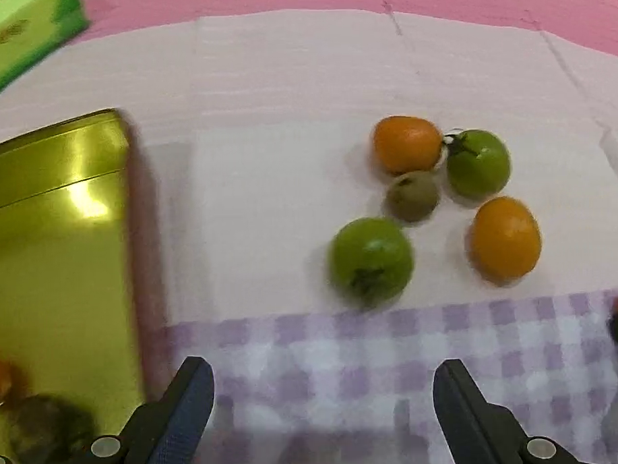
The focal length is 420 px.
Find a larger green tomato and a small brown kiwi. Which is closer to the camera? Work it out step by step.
Larger green tomato: at (372, 261), depth ≈ 16.0 cm
Small brown kiwi: at (412, 197), depth ≈ 18.6 cm
Compare the depths: 16.0 < 18.6
Closer to the camera: larger green tomato
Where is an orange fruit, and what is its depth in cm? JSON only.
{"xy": [505, 239], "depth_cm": 17.1}
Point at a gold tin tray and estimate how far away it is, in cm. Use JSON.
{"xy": [50, 230], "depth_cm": 19.0}
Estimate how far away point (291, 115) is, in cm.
23.2
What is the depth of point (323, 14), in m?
0.284
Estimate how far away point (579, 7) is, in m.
0.336
